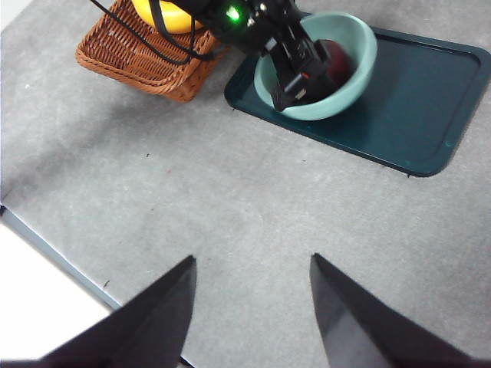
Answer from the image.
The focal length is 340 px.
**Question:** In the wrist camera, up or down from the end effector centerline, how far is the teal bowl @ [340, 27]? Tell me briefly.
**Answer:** Nudge it 0.093m up.

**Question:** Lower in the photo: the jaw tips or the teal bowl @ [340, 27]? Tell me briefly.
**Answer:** The jaw tips are lower in the photo.

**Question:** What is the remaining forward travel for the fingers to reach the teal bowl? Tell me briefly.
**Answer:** 0.296m.

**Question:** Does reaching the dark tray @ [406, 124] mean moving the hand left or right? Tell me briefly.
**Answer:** Right, as far as I can tell.

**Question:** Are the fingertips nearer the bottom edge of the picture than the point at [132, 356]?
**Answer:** No.

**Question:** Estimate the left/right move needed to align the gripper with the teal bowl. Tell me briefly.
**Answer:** Roughly 0.093m right.

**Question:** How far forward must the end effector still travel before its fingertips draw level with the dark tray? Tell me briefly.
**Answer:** Something like 0.249m.

